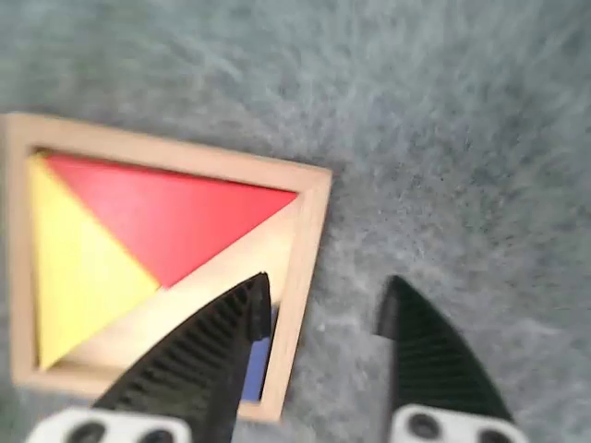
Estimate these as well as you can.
Say the depth of the square wooden tray near <310, 231>. (in cm) Tell me briefly. The estimated depth of the square wooden tray near <310, 231> from the camera is 17.2 centimeters.
Say the depth of the yellow triangle near <74, 249>. (in cm) Tell me briefly. The estimated depth of the yellow triangle near <74, 249> from the camera is 17.3 centimeters.
Say the depth of the red triangle near <176, 217>. (in cm) Tell me briefly. The estimated depth of the red triangle near <176, 217> from the camera is 16.9 centimeters.
Say the depth of pixel <375, 177>. (in cm) Tell me briefly. The estimated depth of pixel <375, 177> from the camera is 17.4 centimeters.
Say the depth of pixel <451, 100>. (in cm) Tell me briefly. The estimated depth of pixel <451, 100> from the camera is 16.3 centimeters.
Say the depth of pixel <347, 191>. (in cm) Tell me briefly. The estimated depth of pixel <347, 191> from the camera is 17.7 centimeters.
